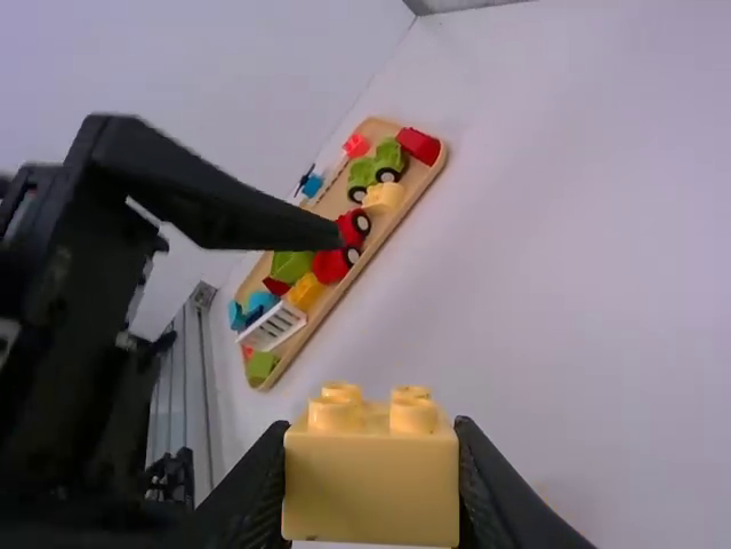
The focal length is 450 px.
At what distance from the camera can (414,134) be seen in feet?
1.68

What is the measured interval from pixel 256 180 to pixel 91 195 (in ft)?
2.30

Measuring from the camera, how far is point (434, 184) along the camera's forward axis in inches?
19.43

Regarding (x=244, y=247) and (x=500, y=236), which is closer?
(x=244, y=247)

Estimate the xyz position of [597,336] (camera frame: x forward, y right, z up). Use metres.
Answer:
(0.279, 0.144, -0.036)

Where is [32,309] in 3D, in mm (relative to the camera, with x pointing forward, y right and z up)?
(128, -96, -8)

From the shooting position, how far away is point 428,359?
0.38m

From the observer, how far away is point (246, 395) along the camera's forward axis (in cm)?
58.1

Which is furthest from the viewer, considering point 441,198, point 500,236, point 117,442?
point 441,198

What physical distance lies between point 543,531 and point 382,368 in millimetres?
363

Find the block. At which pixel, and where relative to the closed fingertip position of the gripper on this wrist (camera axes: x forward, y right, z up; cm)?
(371,486), offset (-1.5, 0.0, -0.2)

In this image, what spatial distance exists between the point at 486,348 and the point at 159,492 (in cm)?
42.1

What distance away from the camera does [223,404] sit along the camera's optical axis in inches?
24.28

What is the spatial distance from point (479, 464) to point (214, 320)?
0.80 metres

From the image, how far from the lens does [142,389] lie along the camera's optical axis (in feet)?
0.57

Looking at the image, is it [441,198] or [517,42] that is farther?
[517,42]

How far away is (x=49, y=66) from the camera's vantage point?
0.65 meters

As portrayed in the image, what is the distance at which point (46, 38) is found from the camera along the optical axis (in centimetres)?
63.4
